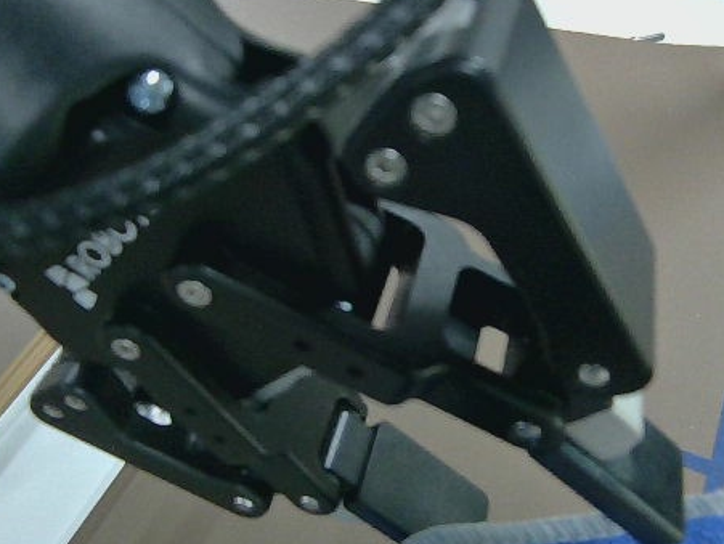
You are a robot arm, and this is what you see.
Q: depth check: the spot at pixel (159, 180) vs the spot at pixel (13, 410), which is farther
Options: the spot at pixel (13, 410) | the spot at pixel (159, 180)
A: the spot at pixel (13, 410)
Q: depth check: the spot at pixel (431, 235) vs the spot at pixel (589, 150), which is farther
Options: the spot at pixel (589, 150) | the spot at pixel (431, 235)
A: the spot at pixel (431, 235)
Q: depth check: the spot at pixel (554, 142) vs the spot at pixel (679, 124), which is farther
Options: the spot at pixel (679, 124) | the spot at pixel (554, 142)
A: the spot at pixel (679, 124)
Q: distance from camera to the spot at pixel (557, 390)?
Options: 6cm | 26cm | 3cm | 13cm
A: 13cm
